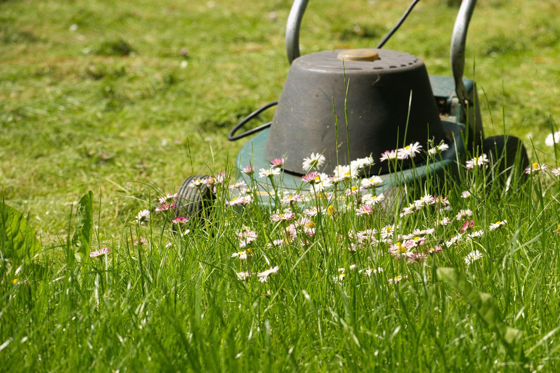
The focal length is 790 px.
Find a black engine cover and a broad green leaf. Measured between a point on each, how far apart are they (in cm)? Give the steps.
Black engine cover: at (363, 109), depth: about 117.6 cm
Broad green leaf: at (484, 310), depth: about 79.2 cm
Difference across the image: about 25.0 cm
Depth difference = 117.6 - 79.2 = 38.4 cm
Distance = sqrt(difference across the image^2 + depth difference^2) = sqrt(25.0^2 + 38.4^2) = 45.8 cm
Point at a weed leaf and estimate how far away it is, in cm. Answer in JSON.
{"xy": [84, 224], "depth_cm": 97.8}
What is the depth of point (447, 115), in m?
1.409
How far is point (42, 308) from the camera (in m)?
0.855
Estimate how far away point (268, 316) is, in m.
0.880
